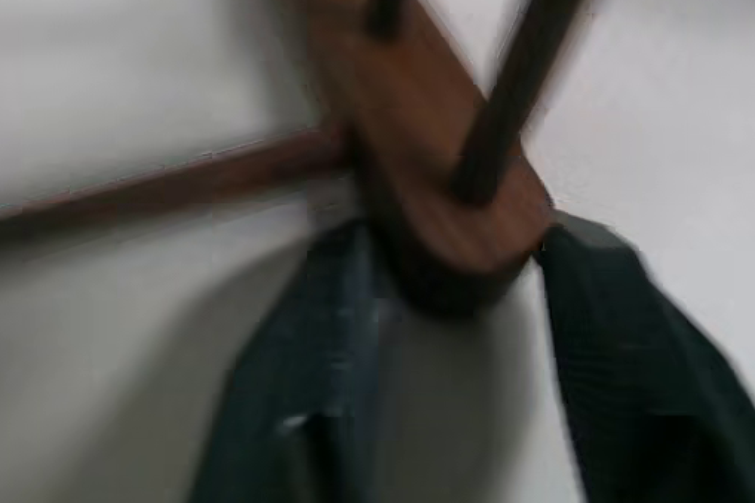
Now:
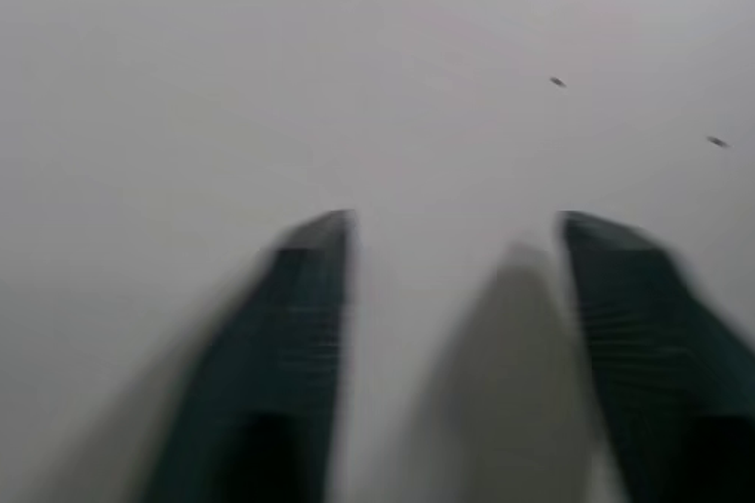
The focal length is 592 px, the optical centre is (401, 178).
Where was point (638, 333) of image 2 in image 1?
on the gripper
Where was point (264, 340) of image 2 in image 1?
on the gripper
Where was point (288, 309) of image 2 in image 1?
on the gripper
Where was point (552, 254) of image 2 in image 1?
moved
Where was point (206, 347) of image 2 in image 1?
on the gripper
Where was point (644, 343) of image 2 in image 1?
on the gripper
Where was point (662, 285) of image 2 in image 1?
on the gripper
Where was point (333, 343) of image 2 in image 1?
on the gripper
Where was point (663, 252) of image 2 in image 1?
on the gripper
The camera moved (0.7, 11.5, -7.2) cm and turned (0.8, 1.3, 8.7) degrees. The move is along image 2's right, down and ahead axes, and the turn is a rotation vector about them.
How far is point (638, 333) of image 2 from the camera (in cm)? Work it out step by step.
In image 1: it moves with the camera, so can't triangulate
Depth ≈ 7.7 cm
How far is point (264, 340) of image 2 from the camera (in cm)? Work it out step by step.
In image 1: it moves with the camera, so can't triangulate
Depth ≈ 7.0 cm
